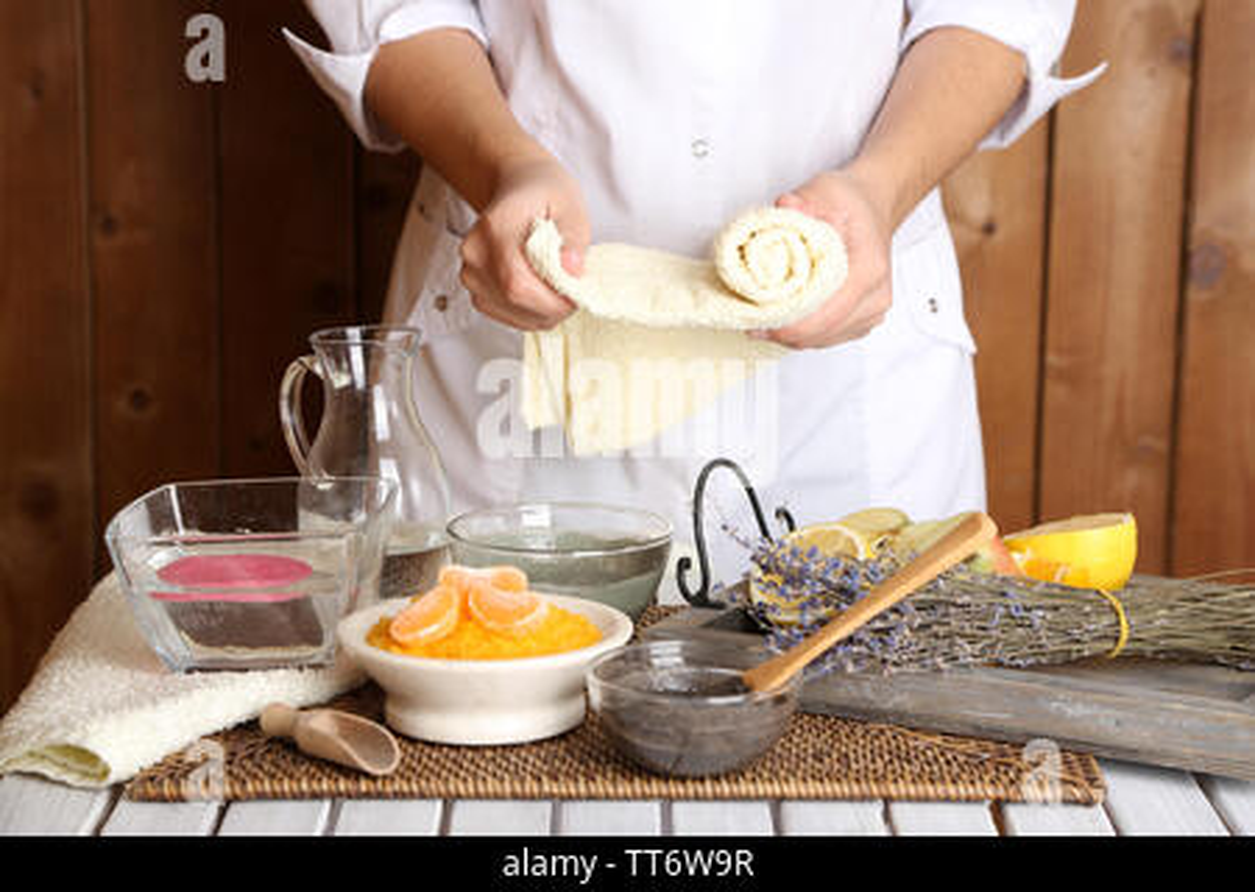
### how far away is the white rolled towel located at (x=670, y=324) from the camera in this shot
1226 millimetres

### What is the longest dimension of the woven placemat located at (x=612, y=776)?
427 millimetres

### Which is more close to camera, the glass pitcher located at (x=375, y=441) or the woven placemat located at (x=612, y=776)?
The woven placemat

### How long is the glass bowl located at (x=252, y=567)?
128 millimetres

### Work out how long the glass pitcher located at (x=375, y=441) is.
147 millimetres

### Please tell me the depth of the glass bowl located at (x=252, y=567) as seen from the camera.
1041 millimetres

